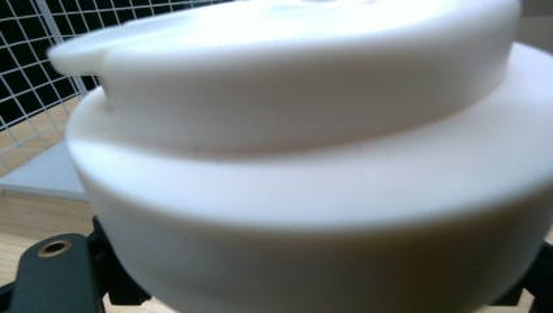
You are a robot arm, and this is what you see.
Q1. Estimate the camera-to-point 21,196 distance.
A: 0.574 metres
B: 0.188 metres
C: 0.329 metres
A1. C

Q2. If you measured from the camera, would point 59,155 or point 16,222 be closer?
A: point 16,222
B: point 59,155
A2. A

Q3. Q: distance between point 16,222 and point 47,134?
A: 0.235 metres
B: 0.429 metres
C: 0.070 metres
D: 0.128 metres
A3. A

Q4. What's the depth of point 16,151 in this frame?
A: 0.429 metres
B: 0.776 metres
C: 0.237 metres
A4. A

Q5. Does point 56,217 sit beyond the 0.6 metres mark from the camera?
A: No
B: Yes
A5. A

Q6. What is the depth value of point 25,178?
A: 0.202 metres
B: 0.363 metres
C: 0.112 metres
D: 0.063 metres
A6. B

